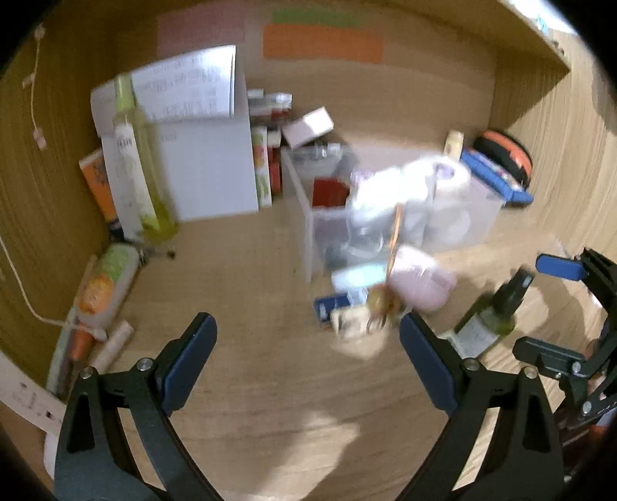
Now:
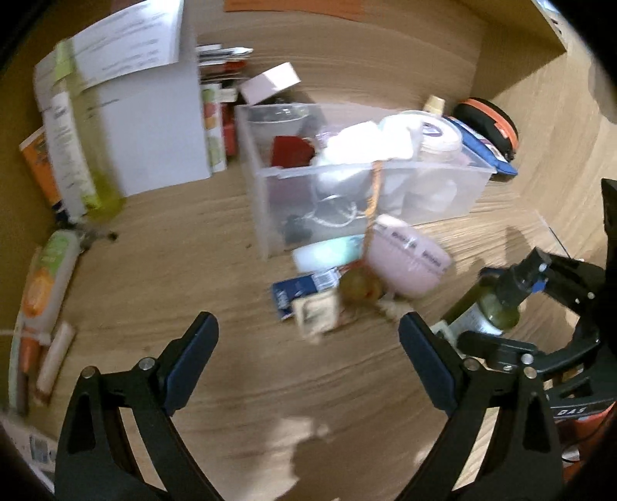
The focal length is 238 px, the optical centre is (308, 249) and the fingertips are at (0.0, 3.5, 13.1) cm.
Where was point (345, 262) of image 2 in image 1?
[373, 284]
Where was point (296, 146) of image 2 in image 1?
[333, 186]
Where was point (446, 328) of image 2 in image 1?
[453, 335]
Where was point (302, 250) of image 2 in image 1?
[339, 274]
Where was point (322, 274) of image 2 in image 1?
[354, 293]
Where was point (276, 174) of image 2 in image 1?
[318, 214]
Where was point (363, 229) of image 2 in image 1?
[387, 258]
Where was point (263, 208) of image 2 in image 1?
[307, 240]
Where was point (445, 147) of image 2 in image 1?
[457, 186]
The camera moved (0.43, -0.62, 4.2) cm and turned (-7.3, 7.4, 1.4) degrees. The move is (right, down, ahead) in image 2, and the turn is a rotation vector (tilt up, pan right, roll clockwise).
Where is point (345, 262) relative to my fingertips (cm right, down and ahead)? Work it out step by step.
In image 1: (373, 284)
Lens distortion: too large to triangulate
Depth by eye ≈ 17.6 cm
Right of the camera = (x − centre x) × depth ÷ focal length = (345 − 308) × 17.6 ÷ 238 = 2.7 cm
Down from the camera = (y − centre y) × depth ÷ focal length = (262 − 249) × 17.6 ÷ 238 = 1.0 cm
From the fingertips = (right, down, depth) − fingertips = (2.7, 1.0, 17.6) − (0.0, 3.5, 13.1) = (2.7, -2.5, 4.5) cm
Would closing now pinch that exact spot? no
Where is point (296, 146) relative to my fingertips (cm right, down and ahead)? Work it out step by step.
In image 1: (333, 186)
Lens distortion: small
Without the rotation = (333, 186) rotated by (7.3, -7.4, -1.4) degrees = (301, 152)
Shift in y = 152 − 146 = 6 px, too small to triangulate
Depth by eye ≈ 22.5 cm
Right of the camera ≈ -1.1 cm
Down from the camera ≈ -10.4 cm
From the fingertips = (right, down, depth) − fingertips = (-1.1, -10.4, 22.5) − (0.0, 3.5, 13.1) = (-1.1, -13.9, 9.4) cm
Would closing now pinch that exact spot? no
